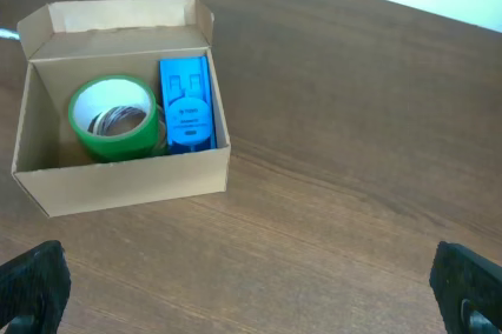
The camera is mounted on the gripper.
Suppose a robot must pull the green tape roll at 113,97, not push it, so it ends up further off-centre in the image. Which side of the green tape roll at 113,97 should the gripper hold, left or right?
left
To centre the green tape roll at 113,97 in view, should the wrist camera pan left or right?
left
